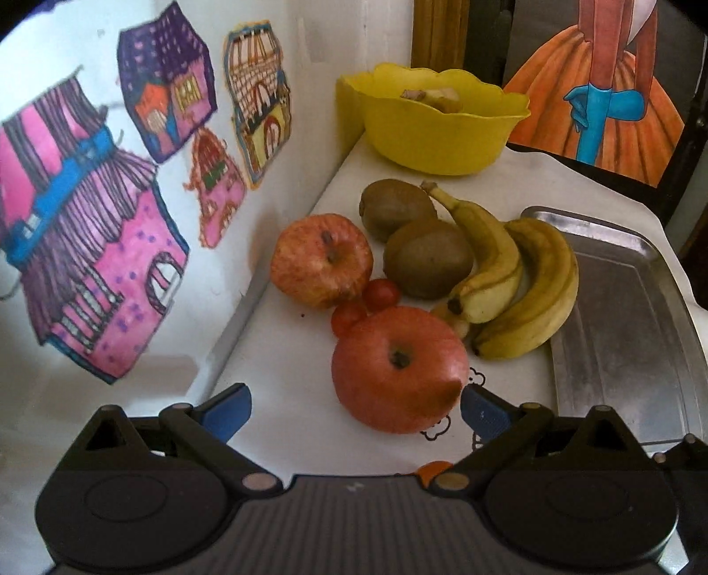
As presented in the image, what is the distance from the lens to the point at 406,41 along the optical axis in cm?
35.0

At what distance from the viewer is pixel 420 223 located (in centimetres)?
22.7

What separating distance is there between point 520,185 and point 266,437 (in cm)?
39.1

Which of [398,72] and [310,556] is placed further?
[398,72]

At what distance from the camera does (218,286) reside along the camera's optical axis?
0.17 metres

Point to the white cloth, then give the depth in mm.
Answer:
(288, 425), 182 mm

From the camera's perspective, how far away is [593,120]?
53.8 cm

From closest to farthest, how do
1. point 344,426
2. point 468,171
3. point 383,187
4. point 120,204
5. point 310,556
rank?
point 310,556 < point 120,204 < point 344,426 < point 383,187 < point 468,171

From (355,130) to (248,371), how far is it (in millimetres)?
347

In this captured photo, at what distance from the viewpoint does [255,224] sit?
201 mm

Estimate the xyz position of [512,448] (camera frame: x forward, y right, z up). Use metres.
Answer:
(0.069, 0.038, -0.035)

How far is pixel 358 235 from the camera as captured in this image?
0.690ft

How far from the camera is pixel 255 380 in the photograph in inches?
7.80

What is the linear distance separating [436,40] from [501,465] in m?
0.50

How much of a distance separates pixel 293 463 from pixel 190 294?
0.11 meters

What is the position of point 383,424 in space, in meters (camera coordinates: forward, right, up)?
(0.159, 0.014, -0.060)

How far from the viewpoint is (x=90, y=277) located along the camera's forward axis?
89mm

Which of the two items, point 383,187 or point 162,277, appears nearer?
point 162,277
